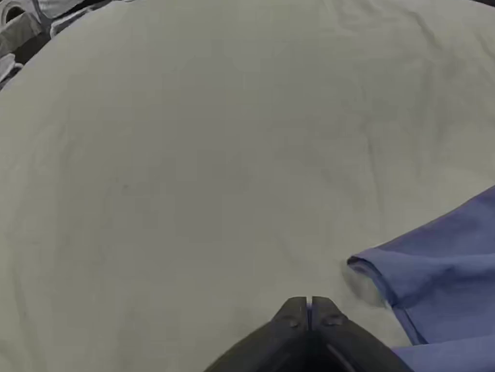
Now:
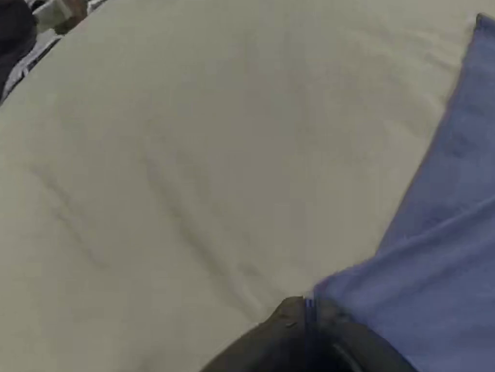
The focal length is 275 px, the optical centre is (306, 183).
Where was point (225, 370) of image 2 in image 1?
on the gripper
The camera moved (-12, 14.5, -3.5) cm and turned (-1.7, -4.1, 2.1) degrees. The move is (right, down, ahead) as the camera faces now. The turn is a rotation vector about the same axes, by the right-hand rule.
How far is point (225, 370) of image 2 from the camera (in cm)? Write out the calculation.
Same point in image 1: it moves with the camera, so can't triangulate
Estimated depth ≈ 6.5 cm
